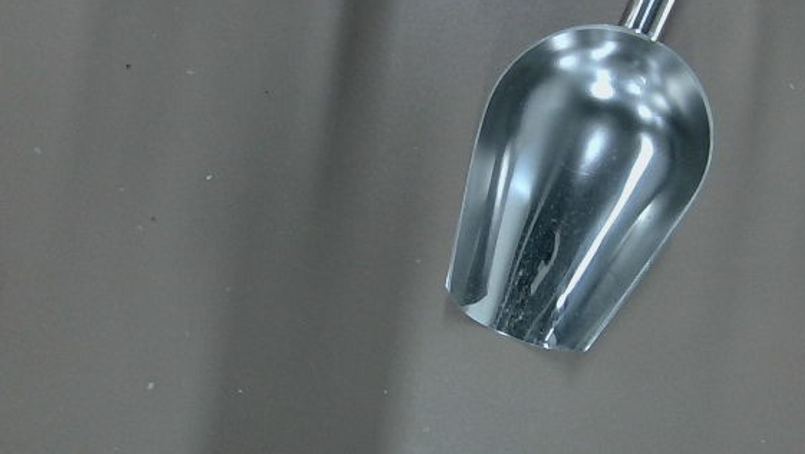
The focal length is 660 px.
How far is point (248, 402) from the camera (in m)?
0.319
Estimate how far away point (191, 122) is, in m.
0.325
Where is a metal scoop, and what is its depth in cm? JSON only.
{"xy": [591, 157], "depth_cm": 29.2}
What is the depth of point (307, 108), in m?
0.324
